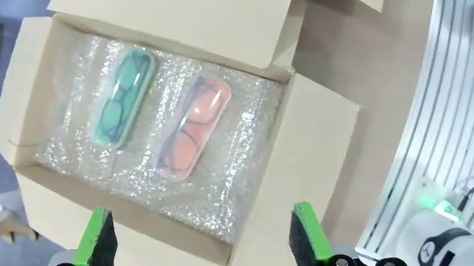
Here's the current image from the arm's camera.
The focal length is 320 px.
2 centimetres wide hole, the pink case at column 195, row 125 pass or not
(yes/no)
no
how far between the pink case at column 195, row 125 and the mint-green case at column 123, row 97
123 millimetres
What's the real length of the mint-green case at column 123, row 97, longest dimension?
164 millimetres
